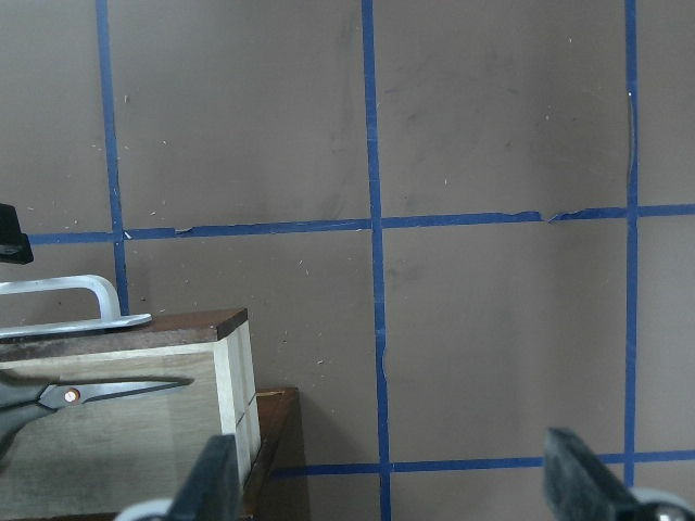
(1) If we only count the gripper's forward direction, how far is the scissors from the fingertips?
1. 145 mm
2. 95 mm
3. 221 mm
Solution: 1.
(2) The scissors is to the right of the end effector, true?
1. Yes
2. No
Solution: 2.
